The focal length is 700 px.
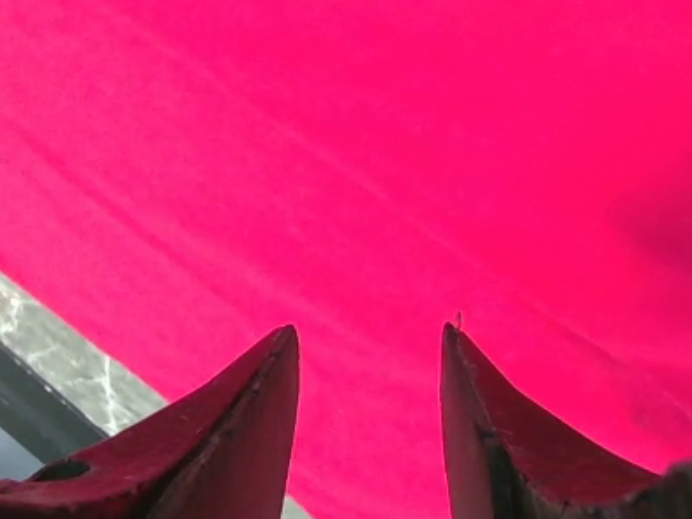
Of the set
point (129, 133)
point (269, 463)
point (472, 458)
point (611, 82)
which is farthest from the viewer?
point (129, 133)

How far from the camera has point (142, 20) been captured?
22.2 cm

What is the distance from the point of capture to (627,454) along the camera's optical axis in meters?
0.217

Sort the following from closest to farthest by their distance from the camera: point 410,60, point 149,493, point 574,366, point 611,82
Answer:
point 149,493, point 611,82, point 410,60, point 574,366

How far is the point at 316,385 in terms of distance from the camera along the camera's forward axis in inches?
11.34

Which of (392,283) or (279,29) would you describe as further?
(392,283)

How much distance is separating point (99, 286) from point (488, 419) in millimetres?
280

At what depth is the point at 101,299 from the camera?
34.4cm

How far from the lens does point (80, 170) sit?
291 mm

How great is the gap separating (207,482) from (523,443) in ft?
0.125

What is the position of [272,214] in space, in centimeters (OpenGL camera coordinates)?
(-2.5, 1.6, -24.3)

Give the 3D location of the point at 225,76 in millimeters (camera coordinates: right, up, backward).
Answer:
(-37, 57, -217)

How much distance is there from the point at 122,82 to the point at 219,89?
4.5 cm

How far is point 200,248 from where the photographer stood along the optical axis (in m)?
0.278

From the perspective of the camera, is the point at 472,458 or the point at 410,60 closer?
the point at 472,458

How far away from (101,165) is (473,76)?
6.66 inches

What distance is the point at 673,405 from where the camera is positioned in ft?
0.641

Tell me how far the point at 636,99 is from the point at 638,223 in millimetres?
33

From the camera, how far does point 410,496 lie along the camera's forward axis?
0.299m

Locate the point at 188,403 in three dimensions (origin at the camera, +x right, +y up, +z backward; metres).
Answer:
(-0.023, -0.021, -0.104)

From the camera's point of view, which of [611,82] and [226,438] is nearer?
[226,438]

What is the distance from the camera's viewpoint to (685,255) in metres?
0.167
